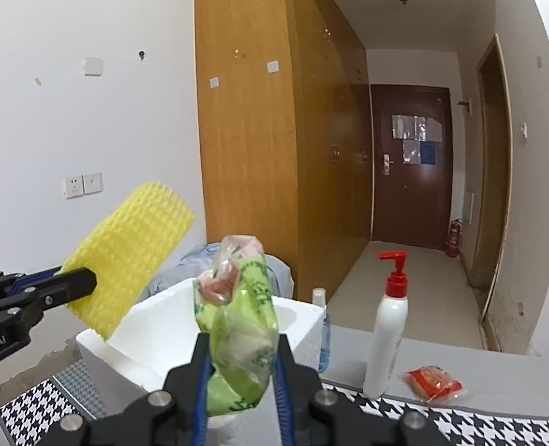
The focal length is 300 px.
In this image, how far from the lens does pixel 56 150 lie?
2.937 ft

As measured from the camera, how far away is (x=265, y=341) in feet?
0.297

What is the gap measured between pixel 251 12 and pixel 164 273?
4.878ft

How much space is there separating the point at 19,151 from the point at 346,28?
284.2 centimetres

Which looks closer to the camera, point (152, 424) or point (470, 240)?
point (152, 424)

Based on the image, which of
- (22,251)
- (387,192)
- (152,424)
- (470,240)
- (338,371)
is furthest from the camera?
(387,192)

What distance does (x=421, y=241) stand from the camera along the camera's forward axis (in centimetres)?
352.1

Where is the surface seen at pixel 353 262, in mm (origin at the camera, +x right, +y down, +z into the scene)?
(804, 384, 2903)

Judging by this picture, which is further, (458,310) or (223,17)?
(458,310)

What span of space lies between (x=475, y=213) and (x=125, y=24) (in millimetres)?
3128

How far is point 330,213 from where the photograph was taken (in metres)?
1.998

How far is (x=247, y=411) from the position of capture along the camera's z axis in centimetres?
15.8

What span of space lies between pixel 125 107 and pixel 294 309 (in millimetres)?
1286

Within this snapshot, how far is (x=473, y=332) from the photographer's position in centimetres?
163.4

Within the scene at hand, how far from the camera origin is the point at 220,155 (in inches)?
63.17

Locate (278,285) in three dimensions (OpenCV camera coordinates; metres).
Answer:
(0.023, 0.302, 1.429)

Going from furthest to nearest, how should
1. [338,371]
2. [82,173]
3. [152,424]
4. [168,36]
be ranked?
[168,36] → [82,173] → [338,371] → [152,424]

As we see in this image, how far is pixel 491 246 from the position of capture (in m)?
2.149

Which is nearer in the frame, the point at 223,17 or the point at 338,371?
the point at 338,371

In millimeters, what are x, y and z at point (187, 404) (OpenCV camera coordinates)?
(-23, 49, 68)

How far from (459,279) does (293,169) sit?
7.229 feet

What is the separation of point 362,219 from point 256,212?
6.195 ft

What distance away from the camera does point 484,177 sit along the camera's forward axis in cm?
212.7
